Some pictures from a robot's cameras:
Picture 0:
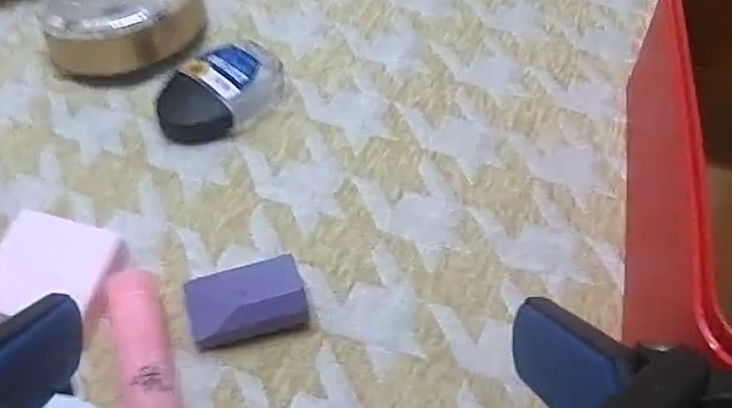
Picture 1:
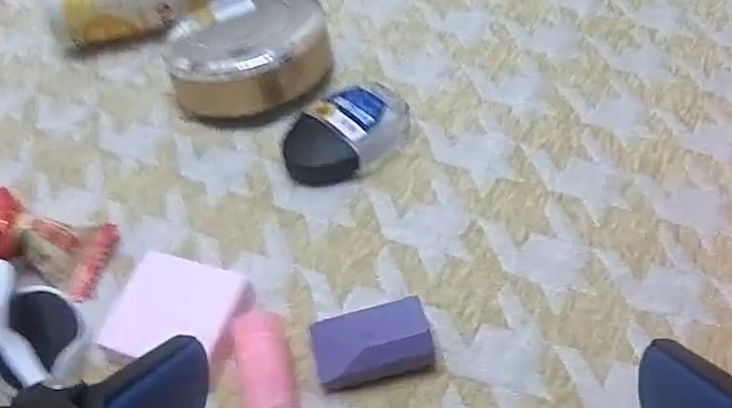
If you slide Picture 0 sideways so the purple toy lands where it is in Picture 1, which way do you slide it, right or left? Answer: Right
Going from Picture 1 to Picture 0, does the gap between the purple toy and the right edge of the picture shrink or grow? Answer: Grow
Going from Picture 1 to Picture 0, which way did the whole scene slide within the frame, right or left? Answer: Left
